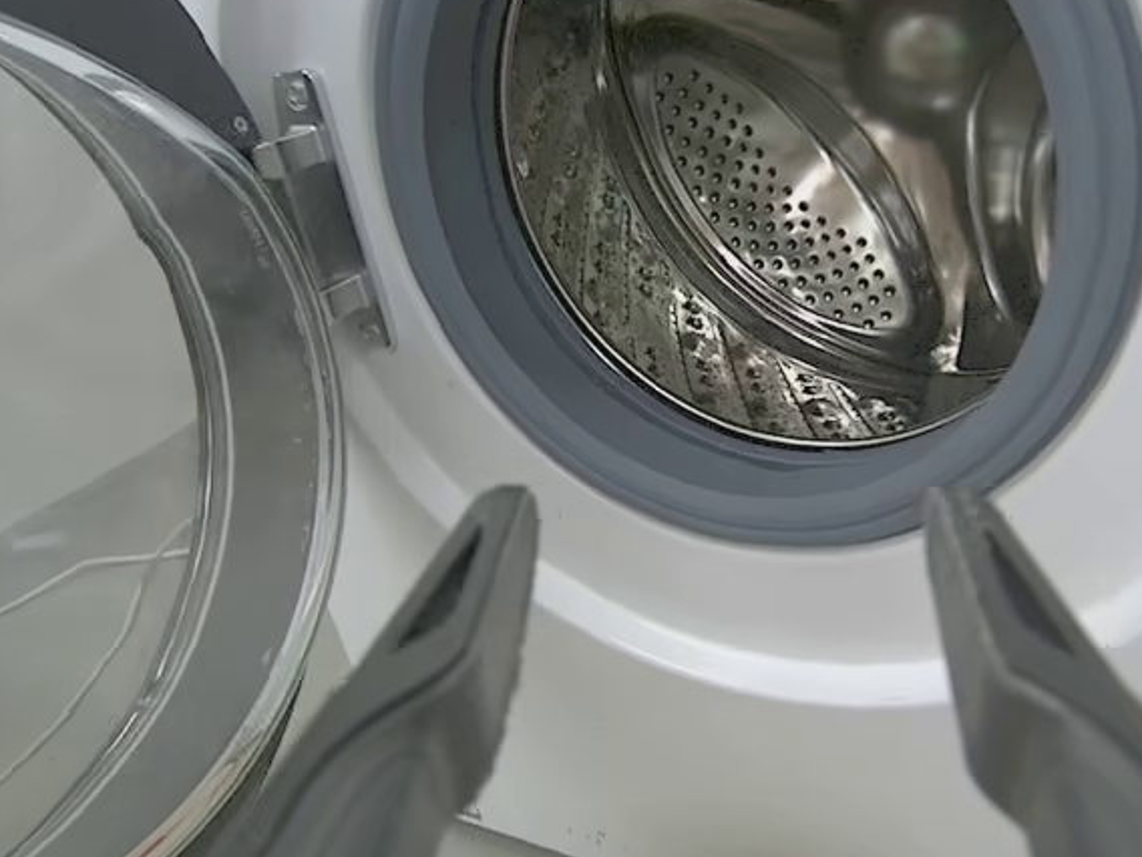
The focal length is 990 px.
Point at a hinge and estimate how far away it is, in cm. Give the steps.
Position in the image: (294, 155)
Opposite edges: (274, 79), (342, 321)
Size in pixels = √((342 - 274)² + (321 - 79)²) = 251 px
Actual size ≈ 11.9 cm
Depth = focal length × actual size / size in pixels = 990 × 11.9 / 251 = 46.9 cm
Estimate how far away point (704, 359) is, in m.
0.775
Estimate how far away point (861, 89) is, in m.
0.743
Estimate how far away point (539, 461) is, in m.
0.529
